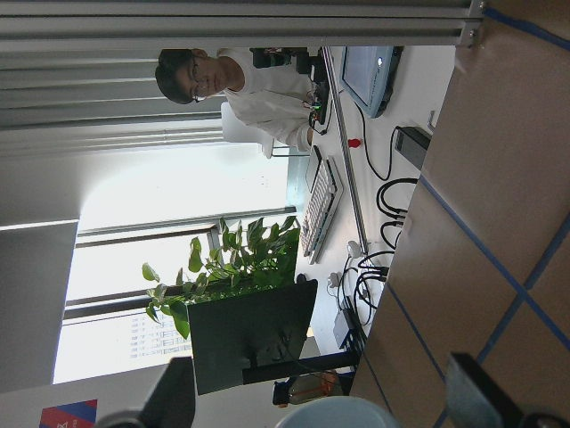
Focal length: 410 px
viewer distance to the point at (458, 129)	0.55 metres.
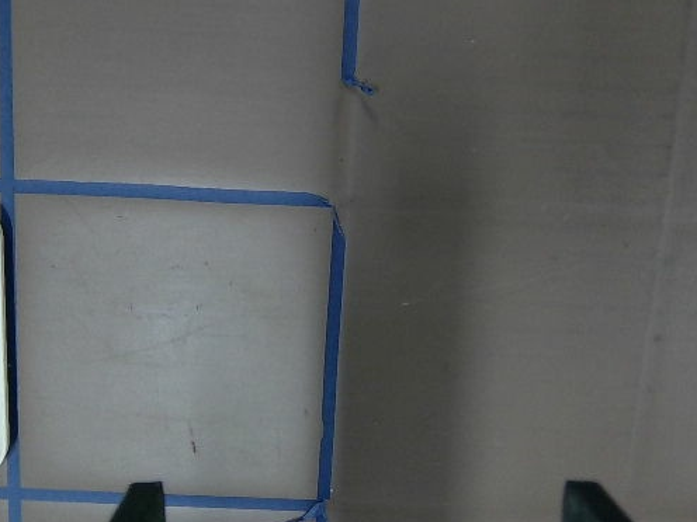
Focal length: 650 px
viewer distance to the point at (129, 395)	0.49 metres.
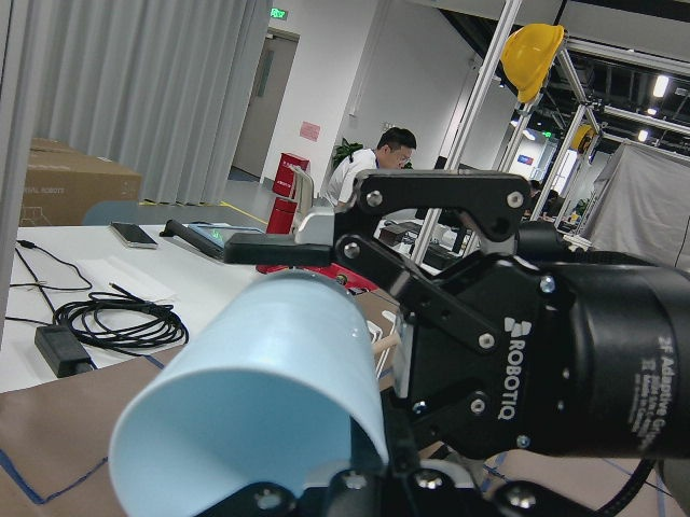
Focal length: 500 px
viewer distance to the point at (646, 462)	0.24 metres.
